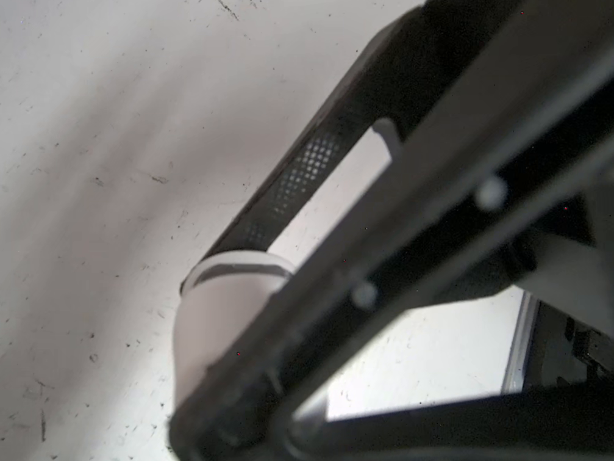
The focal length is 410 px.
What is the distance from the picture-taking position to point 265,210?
9.5 cm

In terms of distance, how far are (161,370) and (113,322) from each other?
3.1 cm

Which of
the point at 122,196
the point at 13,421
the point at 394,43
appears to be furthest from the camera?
the point at 122,196

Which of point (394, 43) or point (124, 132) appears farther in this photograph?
point (124, 132)

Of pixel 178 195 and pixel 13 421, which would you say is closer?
pixel 13 421

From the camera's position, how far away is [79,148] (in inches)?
7.83

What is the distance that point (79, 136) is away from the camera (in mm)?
201

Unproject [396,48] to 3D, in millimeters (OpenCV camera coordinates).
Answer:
(18, -37, 96)

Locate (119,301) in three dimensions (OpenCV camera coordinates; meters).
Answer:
(-0.090, 0.031, 0.182)

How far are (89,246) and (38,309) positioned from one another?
3.5 cm

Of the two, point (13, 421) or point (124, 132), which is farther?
point (124, 132)

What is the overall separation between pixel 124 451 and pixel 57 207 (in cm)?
11.1

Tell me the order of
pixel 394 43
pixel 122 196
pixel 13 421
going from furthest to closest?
pixel 122 196
pixel 13 421
pixel 394 43

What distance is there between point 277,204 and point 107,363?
0.421 ft

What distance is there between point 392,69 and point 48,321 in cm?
16.6

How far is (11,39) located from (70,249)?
11.4 centimetres

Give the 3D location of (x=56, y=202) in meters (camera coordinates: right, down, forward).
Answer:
(-0.122, -0.013, 0.185)

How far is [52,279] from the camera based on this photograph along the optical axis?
173 mm

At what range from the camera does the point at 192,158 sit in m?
0.22

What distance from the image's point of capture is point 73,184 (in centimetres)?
19.1

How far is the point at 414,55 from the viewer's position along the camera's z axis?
0.322ft

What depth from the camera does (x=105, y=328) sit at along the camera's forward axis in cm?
17.6

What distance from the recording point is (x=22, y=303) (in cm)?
16.4
